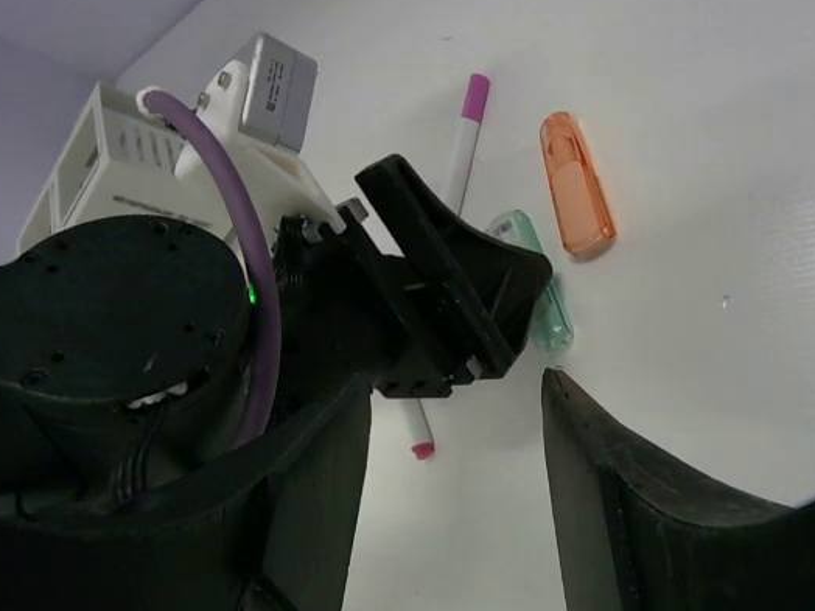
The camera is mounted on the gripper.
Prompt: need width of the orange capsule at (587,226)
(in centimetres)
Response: 2.5

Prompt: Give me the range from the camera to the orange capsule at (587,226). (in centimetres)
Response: 30.3

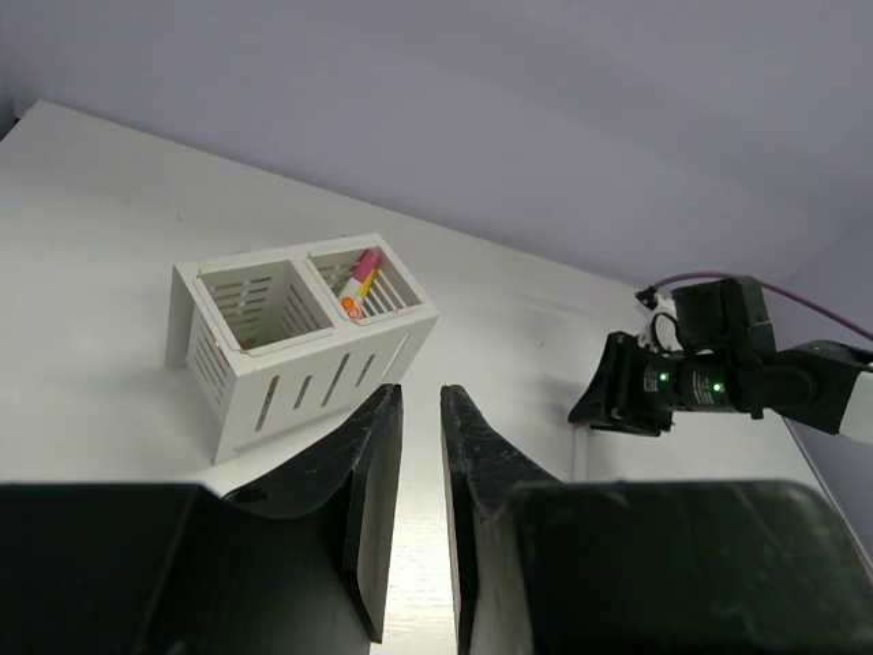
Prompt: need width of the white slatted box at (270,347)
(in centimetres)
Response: 20.0

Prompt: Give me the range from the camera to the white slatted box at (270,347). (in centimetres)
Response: 37.4

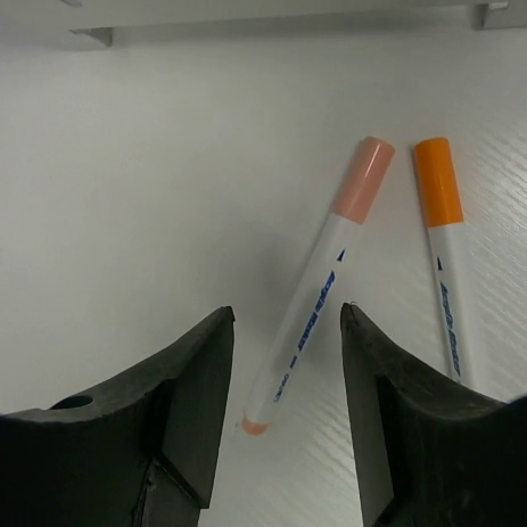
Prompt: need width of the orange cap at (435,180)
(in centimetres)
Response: 1.2

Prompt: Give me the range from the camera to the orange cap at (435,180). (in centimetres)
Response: 15.9

